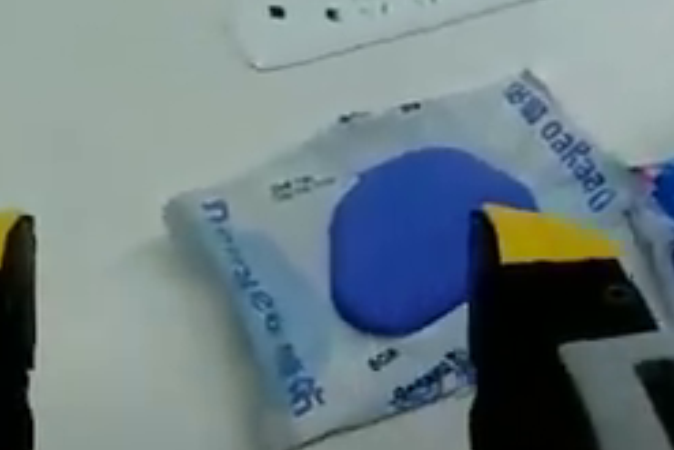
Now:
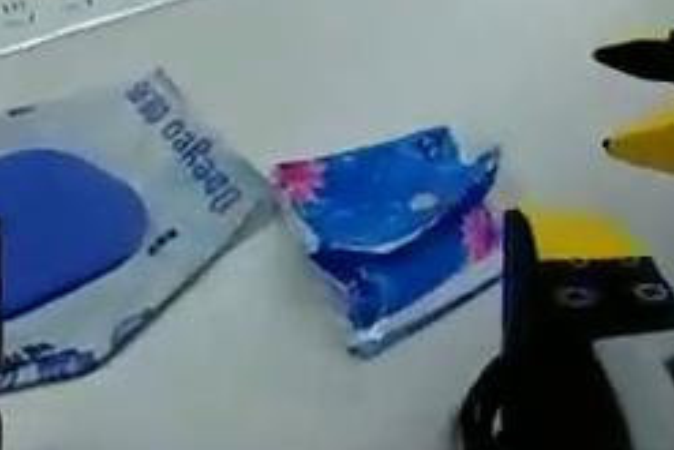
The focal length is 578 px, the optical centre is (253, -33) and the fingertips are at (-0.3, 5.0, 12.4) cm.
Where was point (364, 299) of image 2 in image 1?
out of view
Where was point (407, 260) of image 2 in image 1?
out of view
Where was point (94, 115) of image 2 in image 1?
[477, 115]
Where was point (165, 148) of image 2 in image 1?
[545, 149]
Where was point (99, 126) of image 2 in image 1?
[483, 126]
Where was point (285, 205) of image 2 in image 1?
[642, 206]
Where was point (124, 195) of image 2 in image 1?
[519, 195]
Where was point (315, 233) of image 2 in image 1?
out of view
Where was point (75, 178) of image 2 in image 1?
[475, 178]
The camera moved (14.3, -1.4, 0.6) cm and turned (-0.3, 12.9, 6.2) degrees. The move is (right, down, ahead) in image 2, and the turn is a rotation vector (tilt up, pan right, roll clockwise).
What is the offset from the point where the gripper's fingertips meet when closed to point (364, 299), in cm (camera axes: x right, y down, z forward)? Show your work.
Same point in image 1: out of view, so can't triangulate
Depth by eye: about 23.6 cm
Right of the camera: about 5.2 cm
Down from the camera: about 15.6 cm
From the fingertips = (right, down, depth) - fingertips = (5.2, 15.6, 23.6) - (-0.3, 5.0, 12.4) = (5.5, 10.6, 11.2) cm
Would closing now pinch that exact spot? no
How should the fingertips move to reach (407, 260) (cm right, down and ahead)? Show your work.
Same point in image 1: out of view, so can't triangulate
Depth by eye: about 25.9 cm
Right of the camera: about 7.9 cm
Down from the camera: about 14.9 cm
From the fingertips = (right, down, depth) - fingertips = (7.9, 14.9, 25.9) - (-0.3, 5.0, 12.4) = (8.2, 9.9, 13.5) cm
Would closing now pinch that exact spot? no
